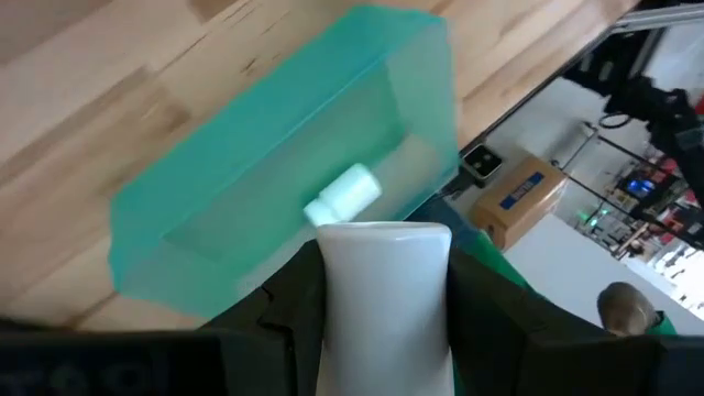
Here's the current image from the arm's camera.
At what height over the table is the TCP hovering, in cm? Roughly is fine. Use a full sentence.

The tool tip's height over the table is 18 centimeters.

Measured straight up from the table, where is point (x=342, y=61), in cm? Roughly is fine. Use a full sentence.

Point (x=342, y=61) is 4 centimeters above the table.

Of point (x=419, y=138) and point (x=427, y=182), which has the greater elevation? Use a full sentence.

The one that's higher is point (x=427, y=182).

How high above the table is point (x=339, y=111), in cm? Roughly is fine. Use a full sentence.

Measured up from the table, point (x=339, y=111) is at 0 centimeters.

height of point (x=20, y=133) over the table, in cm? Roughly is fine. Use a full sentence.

Measured up from the table, point (x=20, y=133) is at 0 centimeters.

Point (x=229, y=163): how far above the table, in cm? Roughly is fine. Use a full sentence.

Point (x=229, y=163) is 5 centimeters above the table.

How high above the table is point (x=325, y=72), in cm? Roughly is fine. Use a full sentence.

Point (x=325, y=72) is 4 centimeters above the table.

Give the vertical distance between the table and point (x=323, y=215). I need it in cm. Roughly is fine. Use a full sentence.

Relative to the table, the height of point (x=323, y=215) is 3 centimeters.

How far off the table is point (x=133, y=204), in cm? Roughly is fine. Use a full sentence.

Relative to the table, the height of point (x=133, y=204) is 2 centimeters.

